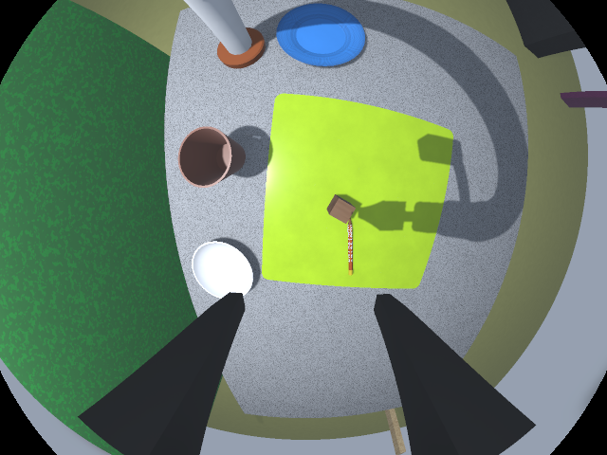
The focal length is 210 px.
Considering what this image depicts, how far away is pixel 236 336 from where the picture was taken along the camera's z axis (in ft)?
1.568

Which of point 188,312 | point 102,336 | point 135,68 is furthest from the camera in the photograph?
point 188,312

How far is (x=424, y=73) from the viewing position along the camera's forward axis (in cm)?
28.5

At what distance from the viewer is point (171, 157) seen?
0.344 m

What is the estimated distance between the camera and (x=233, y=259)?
0.403 m

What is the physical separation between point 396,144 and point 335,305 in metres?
0.357

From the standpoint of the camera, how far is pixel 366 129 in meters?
0.329

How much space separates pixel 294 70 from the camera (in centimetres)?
29.7

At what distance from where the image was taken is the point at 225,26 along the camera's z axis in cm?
17.4

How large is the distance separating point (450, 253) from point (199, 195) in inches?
22.07

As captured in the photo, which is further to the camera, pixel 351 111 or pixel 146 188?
pixel 146 188

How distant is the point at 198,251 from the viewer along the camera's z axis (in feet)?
1.238

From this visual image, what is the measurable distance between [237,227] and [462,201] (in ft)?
1.570

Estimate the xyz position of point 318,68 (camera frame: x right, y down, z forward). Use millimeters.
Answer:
(26, -282, 295)

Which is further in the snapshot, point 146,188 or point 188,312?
point 188,312

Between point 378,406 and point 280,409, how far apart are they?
0.423 meters

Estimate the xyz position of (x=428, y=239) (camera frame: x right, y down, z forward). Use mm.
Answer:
(266, 25, 390)
